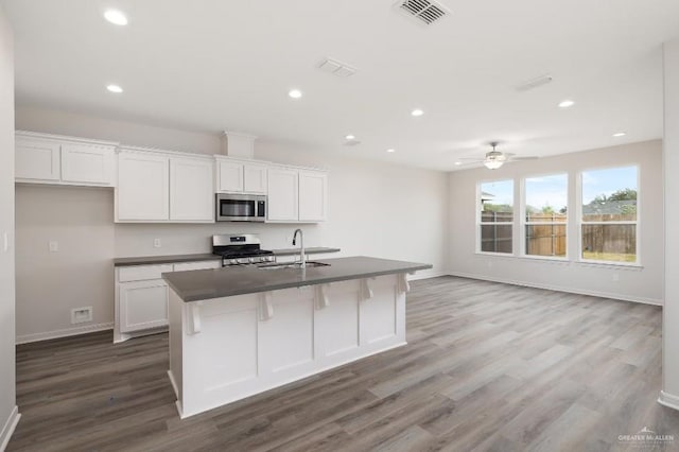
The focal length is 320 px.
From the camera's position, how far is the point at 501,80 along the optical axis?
3.09m

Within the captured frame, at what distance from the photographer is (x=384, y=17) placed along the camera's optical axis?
2168 mm

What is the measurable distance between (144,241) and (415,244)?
5.67m

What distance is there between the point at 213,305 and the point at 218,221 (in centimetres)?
247

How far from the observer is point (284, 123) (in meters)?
4.40

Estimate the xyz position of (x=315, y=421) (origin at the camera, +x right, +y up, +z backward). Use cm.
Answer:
(-17, -137, -224)

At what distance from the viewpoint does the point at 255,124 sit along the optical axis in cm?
443

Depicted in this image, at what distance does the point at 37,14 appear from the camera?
2.12 m

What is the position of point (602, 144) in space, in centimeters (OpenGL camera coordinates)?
(458, 142, -561)

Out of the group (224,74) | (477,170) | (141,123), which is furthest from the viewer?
(477,170)

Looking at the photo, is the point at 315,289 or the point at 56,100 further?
the point at 56,100

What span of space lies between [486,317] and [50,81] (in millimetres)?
5841

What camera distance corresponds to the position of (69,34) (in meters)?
2.34

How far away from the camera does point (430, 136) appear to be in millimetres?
5039

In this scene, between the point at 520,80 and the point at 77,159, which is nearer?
the point at 520,80

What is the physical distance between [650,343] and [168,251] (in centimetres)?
615

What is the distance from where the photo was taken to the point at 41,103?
3643 millimetres

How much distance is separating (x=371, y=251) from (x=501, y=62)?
15.5 ft

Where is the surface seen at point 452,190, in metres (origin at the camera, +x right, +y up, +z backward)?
(2.99, 0.94, -8.49)

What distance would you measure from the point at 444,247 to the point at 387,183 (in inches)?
102

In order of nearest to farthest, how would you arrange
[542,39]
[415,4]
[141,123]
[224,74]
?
[415,4]
[542,39]
[224,74]
[141,123]

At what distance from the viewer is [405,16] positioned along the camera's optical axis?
2.14 metres

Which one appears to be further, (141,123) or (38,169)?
(141,123)
